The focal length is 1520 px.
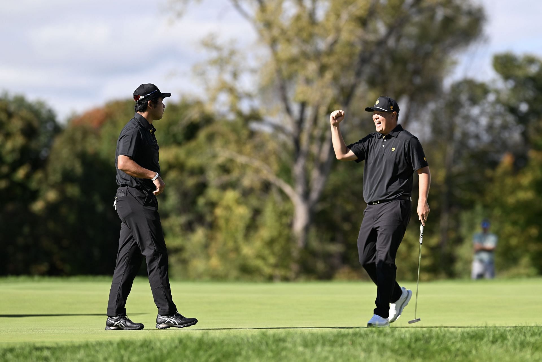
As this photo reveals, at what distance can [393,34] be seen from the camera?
7131 centimetres

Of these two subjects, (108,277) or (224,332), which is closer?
(224,332)

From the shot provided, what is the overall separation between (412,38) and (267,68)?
19.1m

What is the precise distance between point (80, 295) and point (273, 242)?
4070 centimetres

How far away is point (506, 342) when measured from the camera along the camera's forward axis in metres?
11.0

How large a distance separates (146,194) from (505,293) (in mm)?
11514

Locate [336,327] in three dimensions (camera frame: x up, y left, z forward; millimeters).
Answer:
(-1286, -577, 13367)

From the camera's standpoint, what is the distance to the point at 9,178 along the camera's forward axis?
257 feet

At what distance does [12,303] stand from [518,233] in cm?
6108

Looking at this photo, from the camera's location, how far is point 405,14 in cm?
6387

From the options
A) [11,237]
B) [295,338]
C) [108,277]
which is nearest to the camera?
[295,338]

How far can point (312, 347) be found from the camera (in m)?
10.1

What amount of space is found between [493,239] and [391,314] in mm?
26182

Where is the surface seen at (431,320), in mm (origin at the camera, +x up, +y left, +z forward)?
(-1401, -1614, 15305)

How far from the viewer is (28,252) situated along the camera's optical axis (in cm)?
7887

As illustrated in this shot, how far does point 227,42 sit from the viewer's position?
58719mm

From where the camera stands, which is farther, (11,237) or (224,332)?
(11,237)

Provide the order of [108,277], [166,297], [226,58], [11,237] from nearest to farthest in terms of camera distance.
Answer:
[166,297] < [108,277] < [226,58] < [11,237]

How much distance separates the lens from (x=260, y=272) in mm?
63781

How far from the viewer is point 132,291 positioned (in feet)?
80.1

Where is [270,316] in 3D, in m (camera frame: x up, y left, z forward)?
(-1.40, 0.00, 15.66)

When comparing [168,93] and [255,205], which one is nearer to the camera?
[168,93]

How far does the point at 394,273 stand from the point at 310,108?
50.0m
